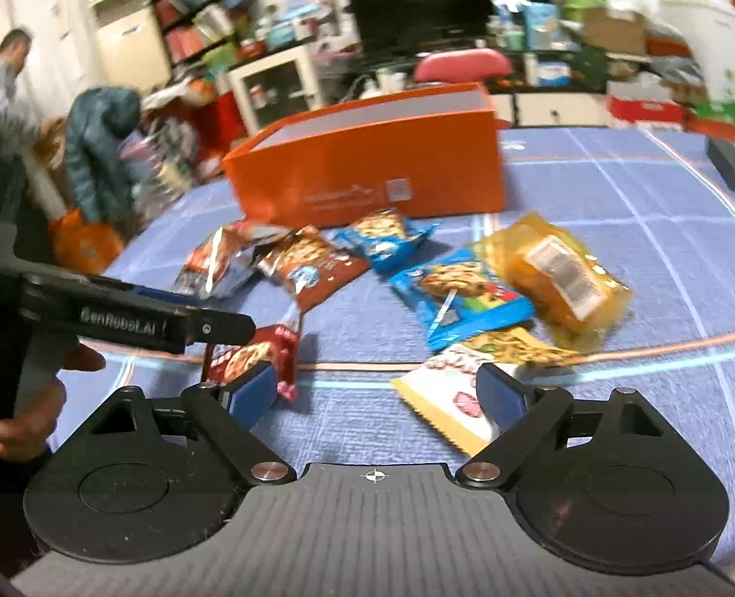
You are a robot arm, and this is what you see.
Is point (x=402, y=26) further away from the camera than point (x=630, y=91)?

yes

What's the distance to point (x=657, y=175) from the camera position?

Around 0.32 m.

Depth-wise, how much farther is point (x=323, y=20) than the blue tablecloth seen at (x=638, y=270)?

Looks like 1.32 m.

